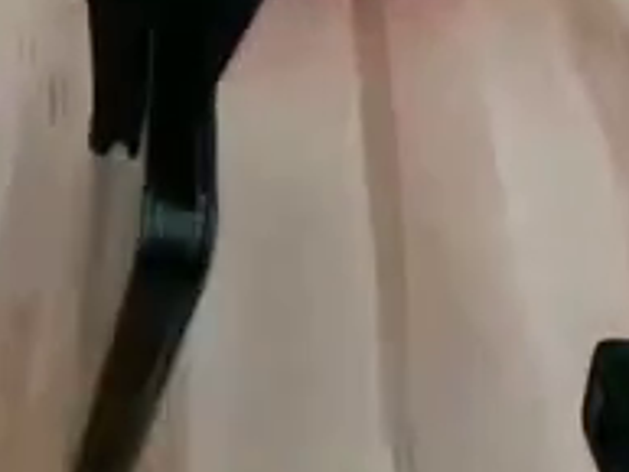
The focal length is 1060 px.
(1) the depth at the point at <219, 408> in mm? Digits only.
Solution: 260
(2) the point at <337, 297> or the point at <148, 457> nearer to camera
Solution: point at <148, 457>
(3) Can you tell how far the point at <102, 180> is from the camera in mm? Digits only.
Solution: 291
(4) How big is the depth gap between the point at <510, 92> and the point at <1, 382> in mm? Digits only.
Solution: 136
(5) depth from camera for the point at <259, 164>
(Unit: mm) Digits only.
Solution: 316
